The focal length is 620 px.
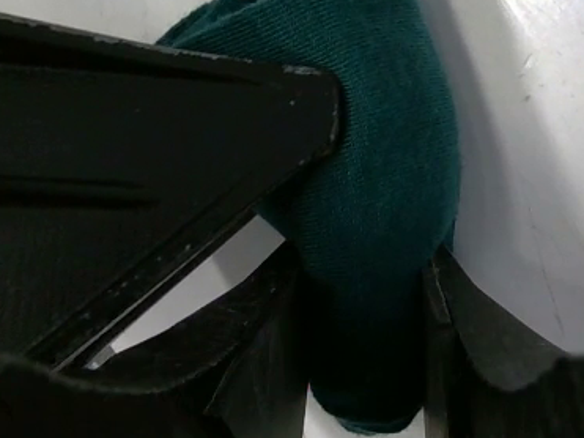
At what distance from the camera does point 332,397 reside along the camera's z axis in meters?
0.12

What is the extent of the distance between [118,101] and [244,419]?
51 millimetres

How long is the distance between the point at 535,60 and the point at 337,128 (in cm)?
4.7

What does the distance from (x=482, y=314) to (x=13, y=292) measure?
0.07 metres

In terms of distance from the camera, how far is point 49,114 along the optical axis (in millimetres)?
96

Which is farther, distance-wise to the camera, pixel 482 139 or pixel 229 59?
pixel 482 139

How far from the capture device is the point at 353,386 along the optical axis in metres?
0.12

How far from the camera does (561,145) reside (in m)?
0.12

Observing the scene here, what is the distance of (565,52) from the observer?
0.380ft

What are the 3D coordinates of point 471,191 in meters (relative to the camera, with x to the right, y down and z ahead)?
(0.042, -0.006, 0.143)

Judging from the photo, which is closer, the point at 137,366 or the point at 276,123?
the point at 137,366

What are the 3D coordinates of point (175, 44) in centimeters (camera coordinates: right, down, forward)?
(-2.0, -3.1, 11.1)

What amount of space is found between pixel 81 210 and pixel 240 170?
2.4cm

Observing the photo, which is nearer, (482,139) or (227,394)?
(227,394)

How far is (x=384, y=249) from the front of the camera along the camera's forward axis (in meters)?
0.11

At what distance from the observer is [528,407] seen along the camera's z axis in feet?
0.13

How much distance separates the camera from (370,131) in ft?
0.36

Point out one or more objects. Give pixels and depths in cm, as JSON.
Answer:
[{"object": "green sock", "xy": [378, 161], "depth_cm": 11.2}]
